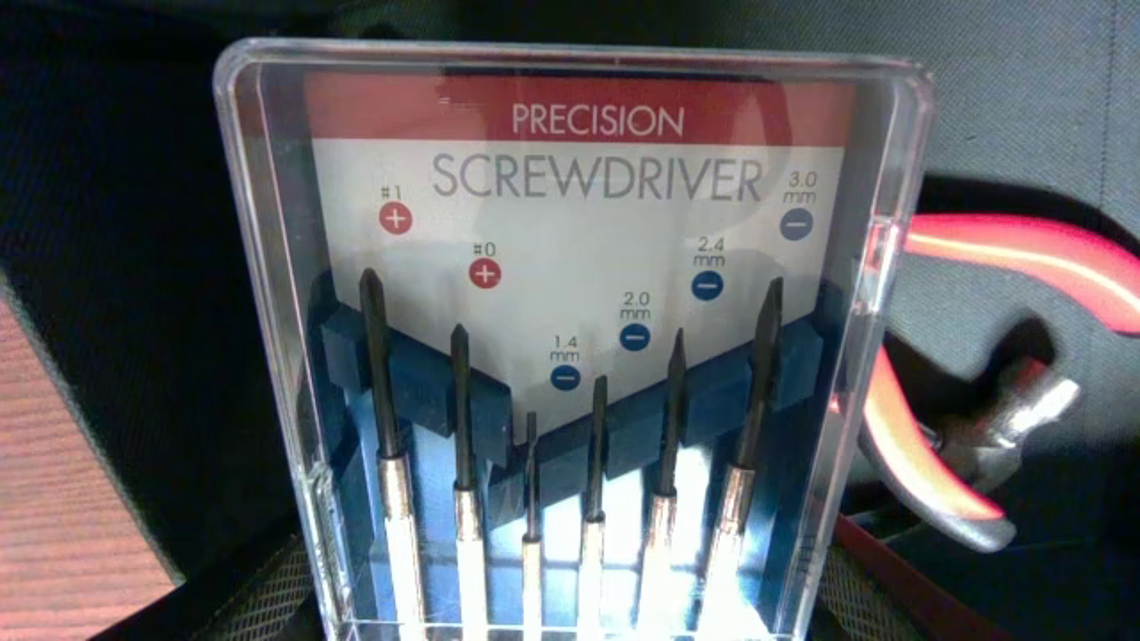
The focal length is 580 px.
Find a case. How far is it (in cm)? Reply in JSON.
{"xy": [579, 194], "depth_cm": 7.0}
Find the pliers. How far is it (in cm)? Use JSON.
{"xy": [1055, 251], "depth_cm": 12.2}
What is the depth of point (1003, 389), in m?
0.137
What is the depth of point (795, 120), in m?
0.067
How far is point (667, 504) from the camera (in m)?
0.082
